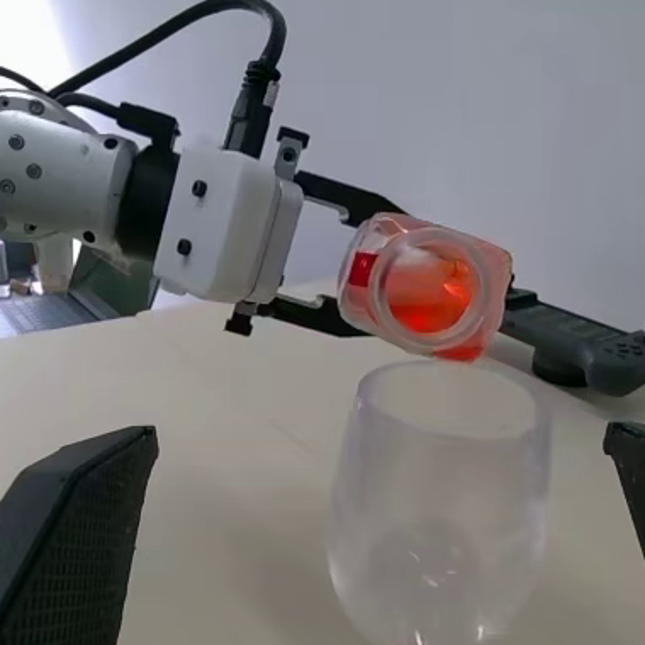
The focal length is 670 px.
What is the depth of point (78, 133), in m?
0.27
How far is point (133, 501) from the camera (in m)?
0.09
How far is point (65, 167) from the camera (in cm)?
26.6
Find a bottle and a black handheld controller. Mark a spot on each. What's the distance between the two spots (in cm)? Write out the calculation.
Bottle: pixel (423, 286), depth ≈ 22.4 cm
Black handheld controller: pixel (583, 350), depth ≈ 58.3 cm
Difference across the image ≈ 20.0 cm
Depth difference = 58.3 − 22.4 = 35.9 cm
Distance = √(difference across the image² + depth difference²) = √(20.0² + 35.9²) = 41.1 cm
